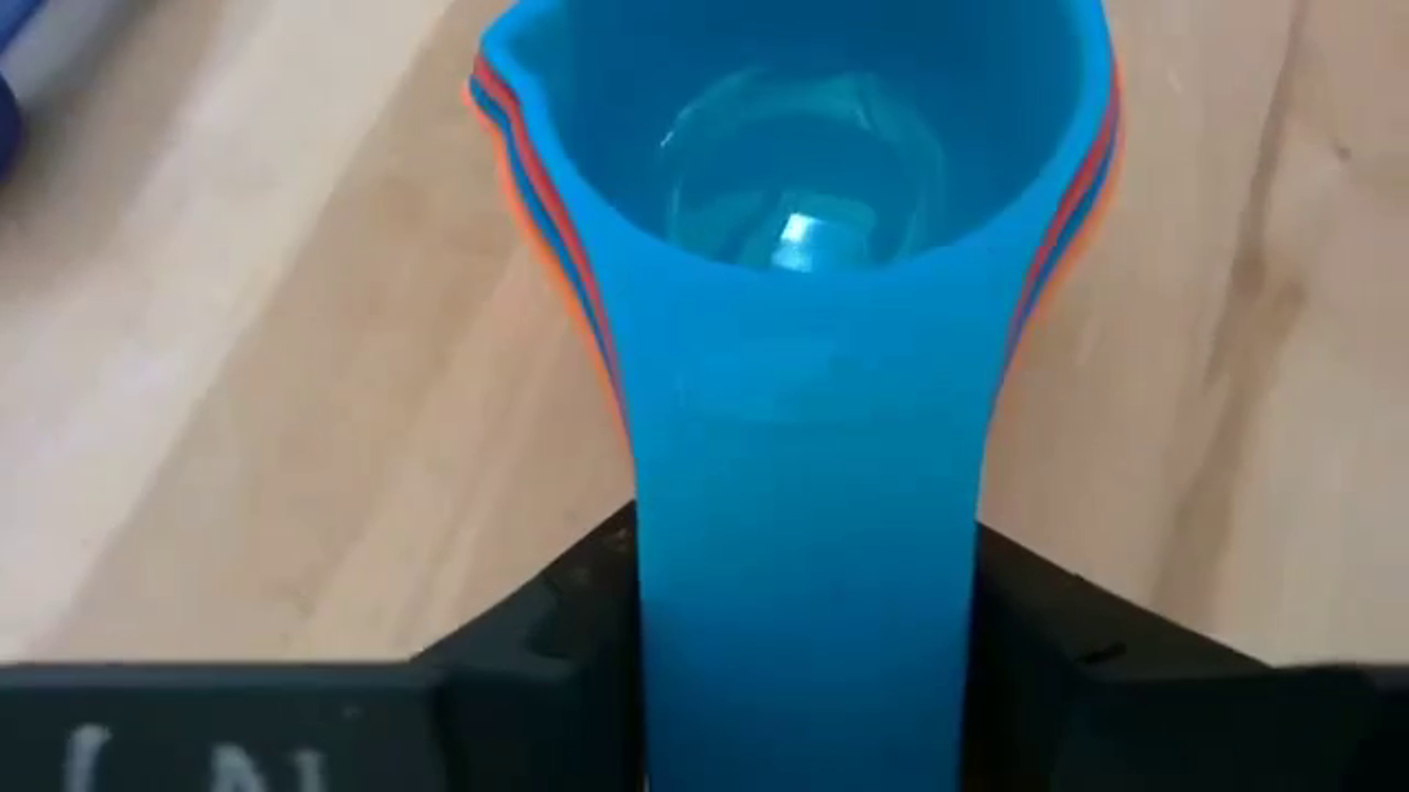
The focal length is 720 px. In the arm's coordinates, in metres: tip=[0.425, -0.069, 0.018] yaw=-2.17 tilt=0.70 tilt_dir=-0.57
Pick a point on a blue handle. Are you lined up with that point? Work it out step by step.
Blue handle: pixel (804, 595)
Where the gripper would land if lowered vertically: (776, 527)
Gap right in the image ≈ 0.001 m
Gap up in the image ≈ -0.012 m
Image right, in the arm's axes = (cos(yaw), sin(yaw)) = (cos(-2.17), sin(-2.17)) = (-0.564, -0.826)
Image up, in the arm's axes = (-sin(yaw), cos(yaw)) = (0.826, -0.564)
Move = gap right × image right + gap up × image up = 0.001 × (-0.564, -0.826) + (-0.012) × (0.826, -0.564) = (-0.010, 0.006) m
Target = tip + move = (0.425, -0.069) + (-0.010, 0.006) = (0.415, -0.063) m
Length of the move = √((-0.010)² + 0.006²) = 0.012 m
Lined up (within 0.02 m)? 0.012 < 0.02, so yes
